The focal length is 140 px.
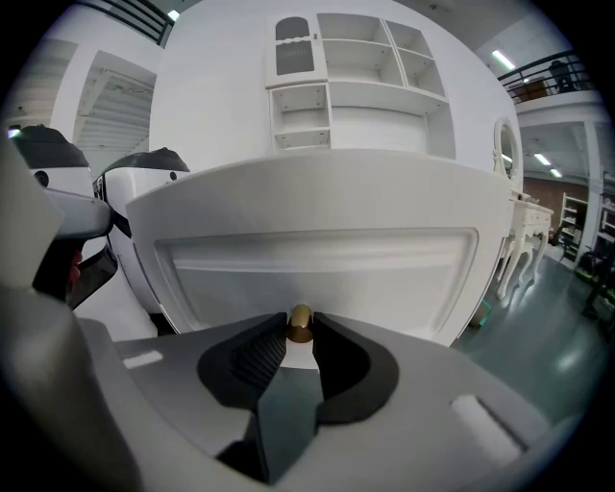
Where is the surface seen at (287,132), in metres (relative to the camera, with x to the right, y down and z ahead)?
(-0.077, -0.499, 0.557)

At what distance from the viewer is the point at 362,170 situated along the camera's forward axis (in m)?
0.075

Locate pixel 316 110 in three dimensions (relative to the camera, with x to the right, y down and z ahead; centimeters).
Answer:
(7.0, -79.9, 68.8)

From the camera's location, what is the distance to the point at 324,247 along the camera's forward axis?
3.96 inches

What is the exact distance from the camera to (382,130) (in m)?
0.696

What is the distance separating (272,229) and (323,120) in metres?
0.959

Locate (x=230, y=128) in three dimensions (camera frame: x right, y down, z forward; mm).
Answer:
(-479, -738, 726)

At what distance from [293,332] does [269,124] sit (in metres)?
1.007

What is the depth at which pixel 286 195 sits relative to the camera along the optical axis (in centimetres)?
8.7

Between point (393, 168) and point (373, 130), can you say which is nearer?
point (393, 168)

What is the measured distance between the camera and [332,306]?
109mm

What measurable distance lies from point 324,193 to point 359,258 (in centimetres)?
5.3

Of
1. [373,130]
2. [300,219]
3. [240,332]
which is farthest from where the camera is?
[373,130]

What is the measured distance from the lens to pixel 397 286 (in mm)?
103

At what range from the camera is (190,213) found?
0.327 ft

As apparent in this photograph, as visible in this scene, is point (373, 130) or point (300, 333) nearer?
point (300, 333)

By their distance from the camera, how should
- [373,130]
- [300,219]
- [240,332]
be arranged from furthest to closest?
[373,130], [300,219], [240,332]

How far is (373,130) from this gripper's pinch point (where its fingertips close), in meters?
1.043

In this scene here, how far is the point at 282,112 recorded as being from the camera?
682mm

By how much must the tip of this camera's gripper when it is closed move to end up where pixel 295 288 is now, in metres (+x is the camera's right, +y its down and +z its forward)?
(0.000, -0.018, 0.002)

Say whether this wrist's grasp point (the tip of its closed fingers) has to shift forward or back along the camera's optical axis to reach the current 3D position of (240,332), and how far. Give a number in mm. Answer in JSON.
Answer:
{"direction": "back", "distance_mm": 37}

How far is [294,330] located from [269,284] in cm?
3.9

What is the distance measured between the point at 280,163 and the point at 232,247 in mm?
72

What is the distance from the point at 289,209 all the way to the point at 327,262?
0.046 metres

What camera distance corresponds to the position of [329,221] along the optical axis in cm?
8.9

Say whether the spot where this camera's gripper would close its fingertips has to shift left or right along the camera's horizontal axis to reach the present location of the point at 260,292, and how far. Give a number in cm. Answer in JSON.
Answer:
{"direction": "left", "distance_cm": 2.9}

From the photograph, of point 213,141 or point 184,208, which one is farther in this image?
point 213,141
